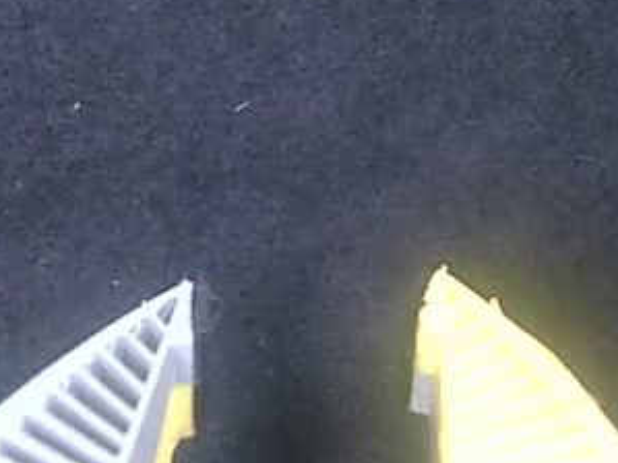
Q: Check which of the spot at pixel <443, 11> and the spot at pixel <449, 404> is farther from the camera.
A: The spot at pixel <443, 11>
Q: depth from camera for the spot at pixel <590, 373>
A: 17.3 cm
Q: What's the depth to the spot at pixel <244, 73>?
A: 15.6 cm
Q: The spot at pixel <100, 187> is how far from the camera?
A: 15.4 cm
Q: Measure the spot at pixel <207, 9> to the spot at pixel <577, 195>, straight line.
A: 7.3 cm
